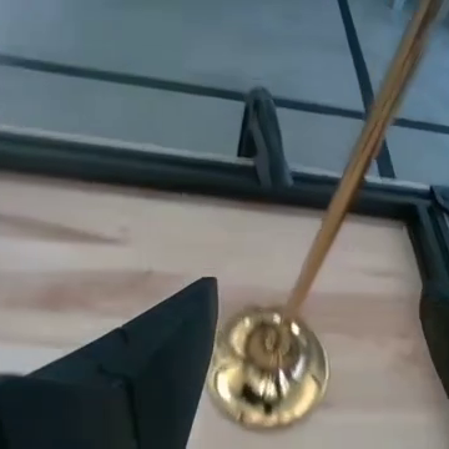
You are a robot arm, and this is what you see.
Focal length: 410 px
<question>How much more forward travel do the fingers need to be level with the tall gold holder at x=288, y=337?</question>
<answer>9 centimeters</answer>
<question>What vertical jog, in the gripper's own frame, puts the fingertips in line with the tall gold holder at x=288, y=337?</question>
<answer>8 centimeters down</answer>
